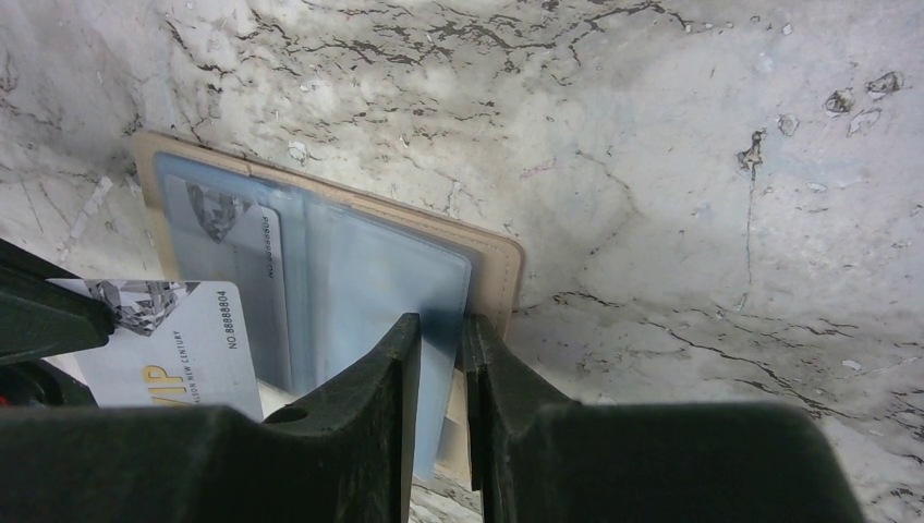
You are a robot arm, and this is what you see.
The fingertips would draw level with the silvery credit card at x=226, y=239 after a forward move of 3.9 cm.
With respect to the fingers, the white credit card at x=174, y=360 is located on the left.
The camera is separated from the white credit card at x=174, y=360 by 15.5 cm.
